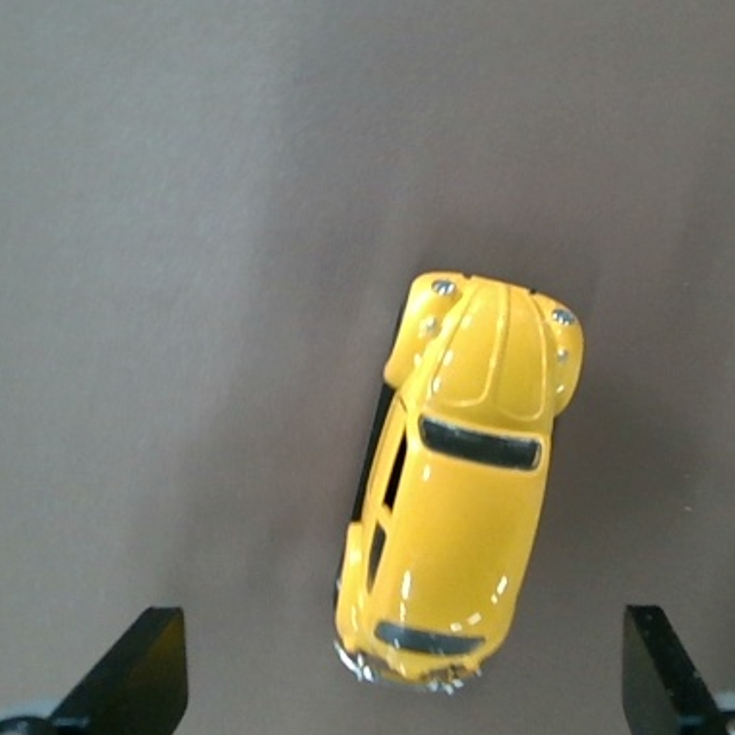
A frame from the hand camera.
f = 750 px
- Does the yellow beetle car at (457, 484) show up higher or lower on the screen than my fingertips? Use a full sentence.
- The yellow beetle car at (457, 484) is higher in the picture.
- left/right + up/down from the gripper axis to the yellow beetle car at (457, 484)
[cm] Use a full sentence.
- The sideways and vertical offset from the gripper's axis to the yellow beetle car at (457, 484) is 1.1 cm to the right and 2.8 cm up.
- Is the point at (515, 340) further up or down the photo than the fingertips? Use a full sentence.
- The point at (515, 340) is further up in the photo.
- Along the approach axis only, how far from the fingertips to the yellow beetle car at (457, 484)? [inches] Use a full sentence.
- Ignoring sideways offset, the yellow beetle car at (457, 484) is ahead of the fingertips along the gripper's axis by 0.4 in.
